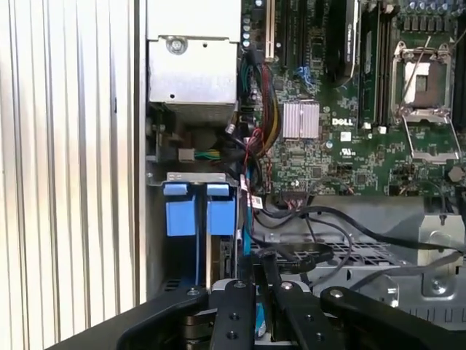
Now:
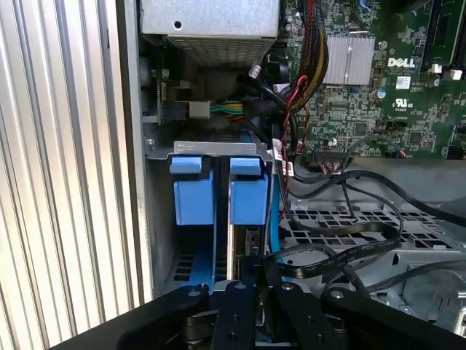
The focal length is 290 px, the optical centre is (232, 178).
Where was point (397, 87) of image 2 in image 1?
[342, 139]
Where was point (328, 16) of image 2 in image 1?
[283, 89]
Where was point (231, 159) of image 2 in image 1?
[208, 185]
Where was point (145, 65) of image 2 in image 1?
[149, 122]
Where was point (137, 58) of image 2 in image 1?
[145, 117]
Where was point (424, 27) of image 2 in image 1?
[355, 97]
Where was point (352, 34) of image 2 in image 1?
[303, 102]
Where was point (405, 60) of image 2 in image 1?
[344, 120]
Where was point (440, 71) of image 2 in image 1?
[369, 127]
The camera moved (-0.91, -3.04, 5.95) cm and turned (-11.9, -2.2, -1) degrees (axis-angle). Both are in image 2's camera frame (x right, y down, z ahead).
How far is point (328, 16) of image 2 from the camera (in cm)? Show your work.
Same point in image 1: (283, 89)
Lens distortion: small
With the camera's turn undone = (283, 89) rotated by (11.9, 2.2, 1) degrees = (302, 18)
Parallax in x = 302 - 328 = -26 px
Pixels from centre = 302 - 232 = 70 px
Depth = (focal length * move right - pixels from centre * move ahead) / parallax = (290 * (-0.91) - 70 * 5.95) / (-26) = (-263.9 - 416.5) / (-26) = -680.4 / (-26) = 26.2 cm
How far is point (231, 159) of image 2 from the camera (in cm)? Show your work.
Same point in image 1: (208, 185)
Lens distortion: small
With the camera's turn undone = (208, 185) rotated by (11.9, 2.2, 1) degrees = (219, 124)
Parallax in y = 124 - 159 = -35 px
Pixels from centre = 124 - 178 = -54 px
Depth = (focal length * move down - pixels from centre * move ahead) / parallax = (290 * (-3.04) - (-54) * 5.95) / (-35) = (-881.6 - (-321.3)) / (-35) = -560.3 / (-35) = 16.0 cm
